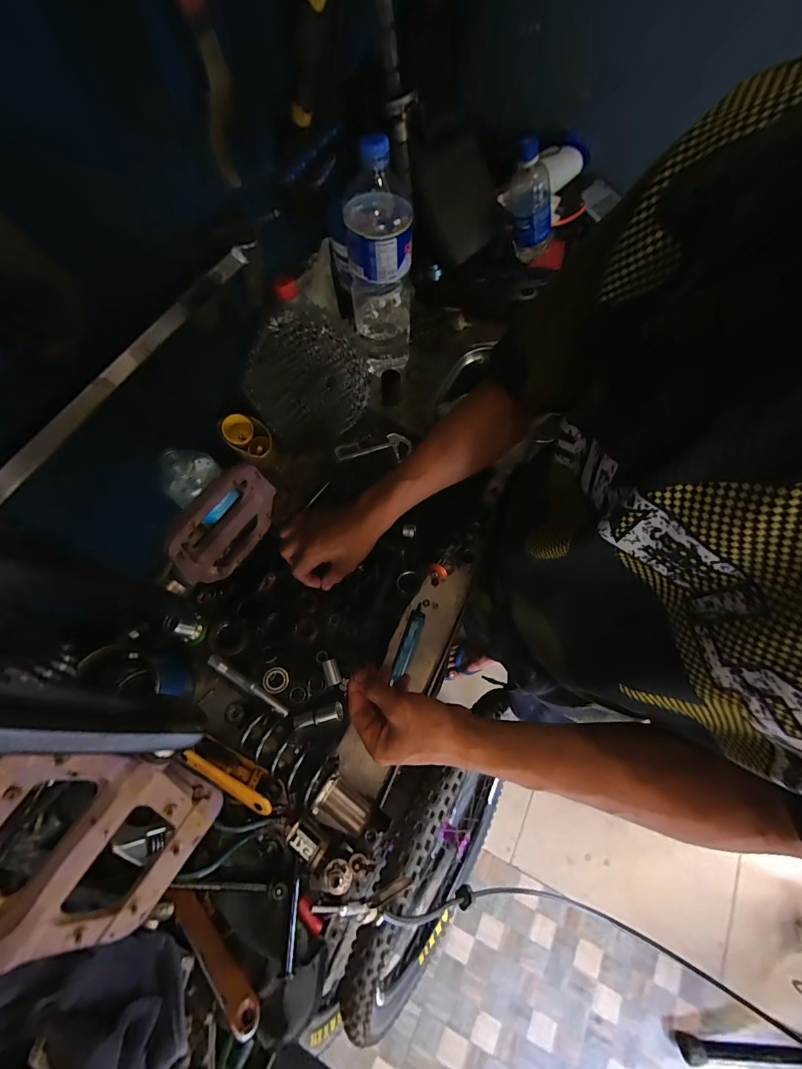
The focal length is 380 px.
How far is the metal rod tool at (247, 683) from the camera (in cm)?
50.0
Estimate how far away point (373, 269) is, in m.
0.521
